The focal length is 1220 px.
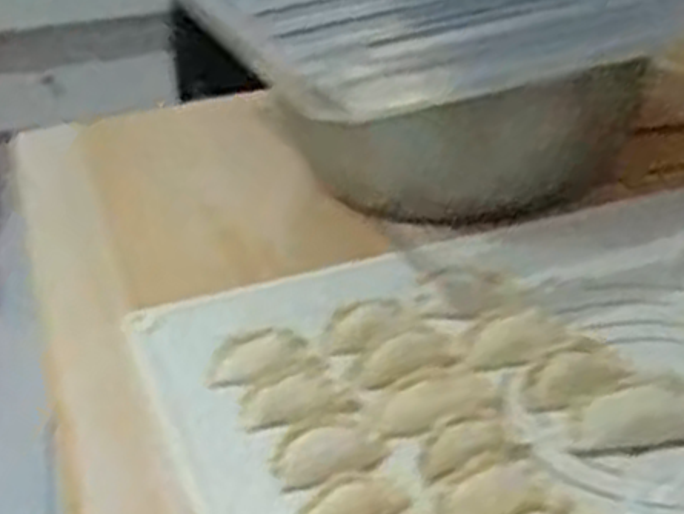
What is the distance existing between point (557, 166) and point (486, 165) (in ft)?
0.172

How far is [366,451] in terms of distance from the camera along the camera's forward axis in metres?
0.574

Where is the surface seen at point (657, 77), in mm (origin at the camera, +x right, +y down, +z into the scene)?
(207, -117, 838)

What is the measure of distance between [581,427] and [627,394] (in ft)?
0.094

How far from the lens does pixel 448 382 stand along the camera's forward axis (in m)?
0.627

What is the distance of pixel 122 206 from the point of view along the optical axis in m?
0.829

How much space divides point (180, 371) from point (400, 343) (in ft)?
0.396

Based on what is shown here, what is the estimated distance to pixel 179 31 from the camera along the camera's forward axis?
6.626 feet

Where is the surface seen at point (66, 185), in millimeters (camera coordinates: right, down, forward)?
(-183, -47, 810)

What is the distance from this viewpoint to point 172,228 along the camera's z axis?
0.834 metres

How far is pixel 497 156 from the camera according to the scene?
93.6 centimetres

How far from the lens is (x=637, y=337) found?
665 millimetres

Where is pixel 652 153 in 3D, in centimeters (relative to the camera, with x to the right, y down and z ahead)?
(22.2, -7.3, 90.7)

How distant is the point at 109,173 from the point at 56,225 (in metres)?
0.061

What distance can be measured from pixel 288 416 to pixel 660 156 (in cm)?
41.3

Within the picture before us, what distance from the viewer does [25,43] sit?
2.004 meters

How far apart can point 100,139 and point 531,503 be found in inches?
17.39

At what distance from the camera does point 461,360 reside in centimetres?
64.8
